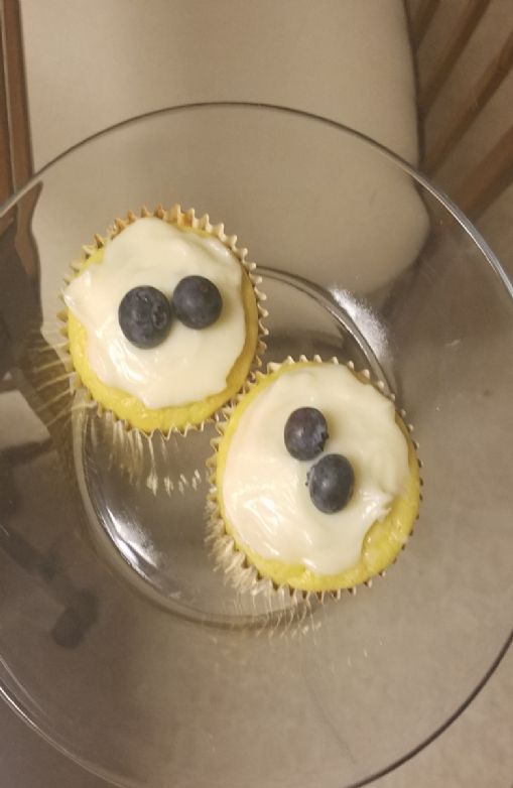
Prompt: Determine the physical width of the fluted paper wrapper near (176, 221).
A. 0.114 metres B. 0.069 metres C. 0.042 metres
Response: B

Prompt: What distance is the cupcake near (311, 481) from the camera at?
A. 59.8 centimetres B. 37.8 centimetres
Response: B

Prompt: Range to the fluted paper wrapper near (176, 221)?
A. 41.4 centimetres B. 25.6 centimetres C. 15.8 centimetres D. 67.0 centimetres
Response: A

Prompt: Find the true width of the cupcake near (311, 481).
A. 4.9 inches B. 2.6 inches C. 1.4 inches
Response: B

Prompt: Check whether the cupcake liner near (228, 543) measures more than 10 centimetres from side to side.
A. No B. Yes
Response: A

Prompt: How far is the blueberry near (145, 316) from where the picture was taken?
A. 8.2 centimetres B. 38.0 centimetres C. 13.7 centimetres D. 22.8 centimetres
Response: B

